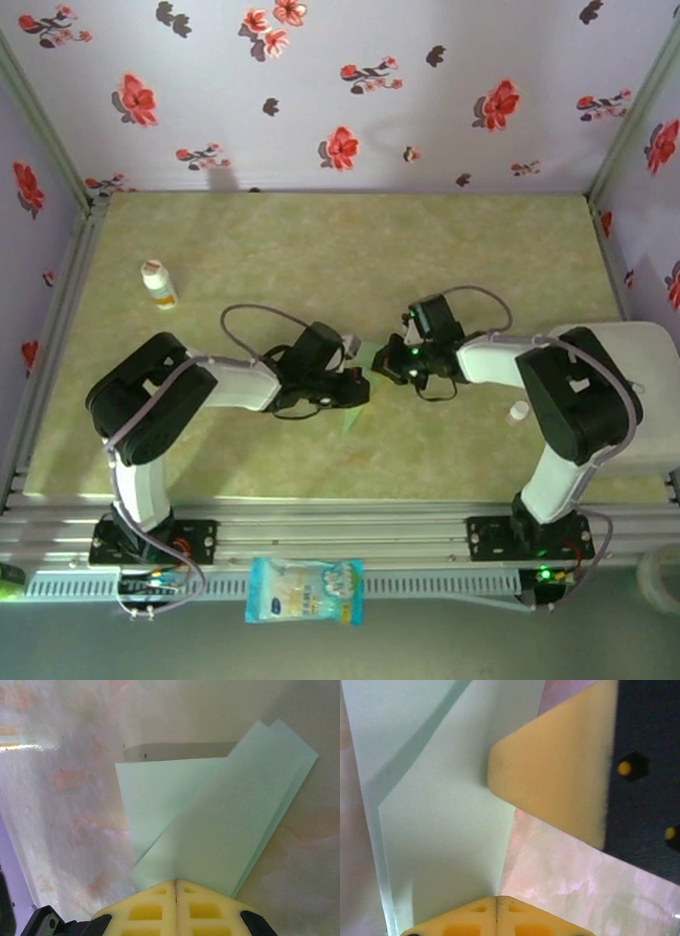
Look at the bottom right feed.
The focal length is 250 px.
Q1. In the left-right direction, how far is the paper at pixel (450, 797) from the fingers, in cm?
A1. 1.4cm to the left.

